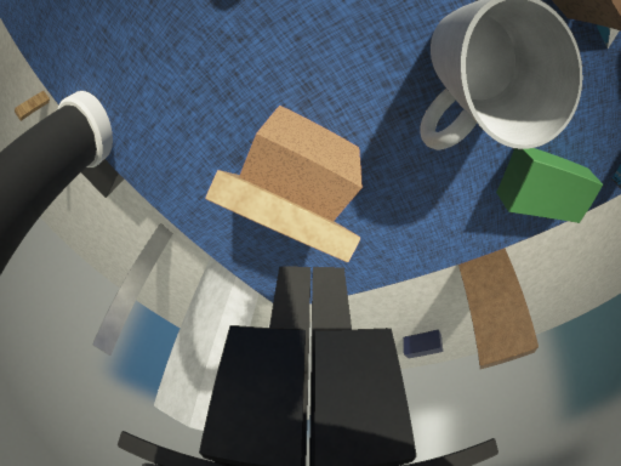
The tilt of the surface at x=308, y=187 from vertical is 90 degrees.
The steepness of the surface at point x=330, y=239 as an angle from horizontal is 38 degrees.
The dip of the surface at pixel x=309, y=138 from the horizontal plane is 90 degrees.
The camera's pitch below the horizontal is 44 degrees.
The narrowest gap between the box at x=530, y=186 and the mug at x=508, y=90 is 0.04 metres.
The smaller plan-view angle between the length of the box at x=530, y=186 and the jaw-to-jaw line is 3 degrees.
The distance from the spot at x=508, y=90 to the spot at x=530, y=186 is 0.08 metres.
